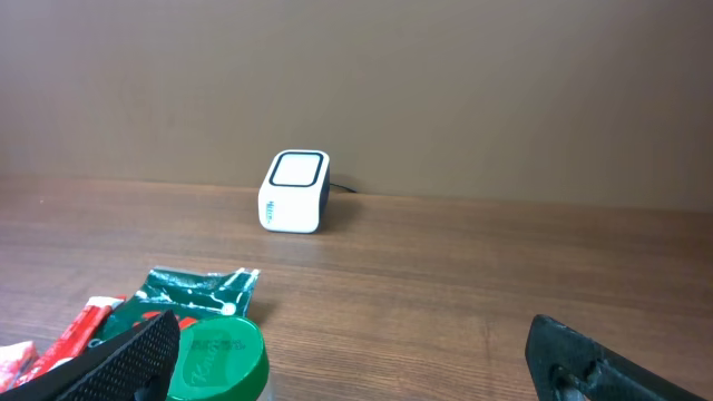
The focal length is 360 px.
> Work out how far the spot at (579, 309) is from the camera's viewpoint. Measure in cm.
Approximately 37.5 centimeters.
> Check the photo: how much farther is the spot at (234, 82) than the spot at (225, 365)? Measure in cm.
Approximately 39.0 centimeters.
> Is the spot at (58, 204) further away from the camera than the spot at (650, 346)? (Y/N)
Y.
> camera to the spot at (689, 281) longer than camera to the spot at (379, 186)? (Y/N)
N.
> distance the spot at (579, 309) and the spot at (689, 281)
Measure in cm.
Approximately 15.8 centimeters.
